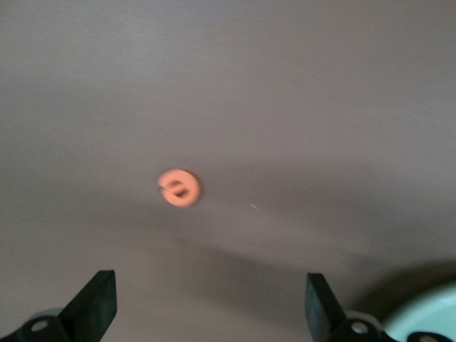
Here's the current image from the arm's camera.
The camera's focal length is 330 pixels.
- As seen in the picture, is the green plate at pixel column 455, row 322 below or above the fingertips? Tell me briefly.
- The green plate at pixel column 455, row 322 appears below the fingertips in the picture.
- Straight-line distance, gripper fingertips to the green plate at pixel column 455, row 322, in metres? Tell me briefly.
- About 0.185m.
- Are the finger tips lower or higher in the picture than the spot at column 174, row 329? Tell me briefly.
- The finger tips are higher in the picture.
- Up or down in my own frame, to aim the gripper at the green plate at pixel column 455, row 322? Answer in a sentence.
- It's down.
